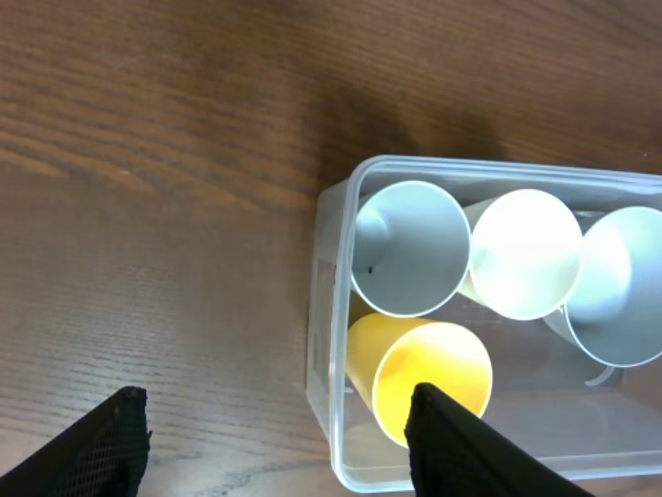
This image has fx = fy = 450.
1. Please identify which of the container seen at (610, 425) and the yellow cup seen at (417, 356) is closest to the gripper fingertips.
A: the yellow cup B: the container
A: the yellow cup
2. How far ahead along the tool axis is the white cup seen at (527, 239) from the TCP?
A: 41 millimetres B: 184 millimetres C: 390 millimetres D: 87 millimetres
B: 184 millimetres
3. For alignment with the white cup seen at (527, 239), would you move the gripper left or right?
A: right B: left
A: right
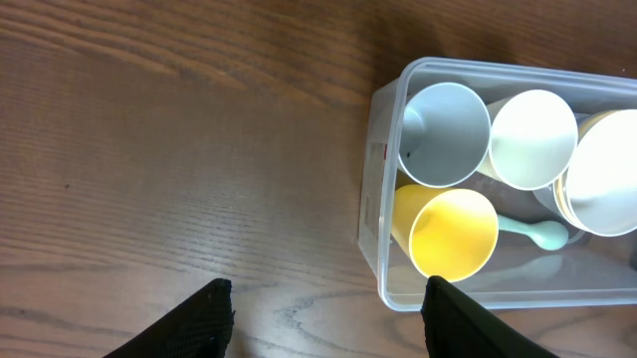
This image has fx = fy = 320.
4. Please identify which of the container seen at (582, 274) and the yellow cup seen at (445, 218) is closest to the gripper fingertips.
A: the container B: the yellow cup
B: the yellow cup
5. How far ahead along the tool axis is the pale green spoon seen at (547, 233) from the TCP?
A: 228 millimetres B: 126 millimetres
A: 228 millimetres
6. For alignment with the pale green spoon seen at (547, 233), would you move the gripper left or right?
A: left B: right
B: right
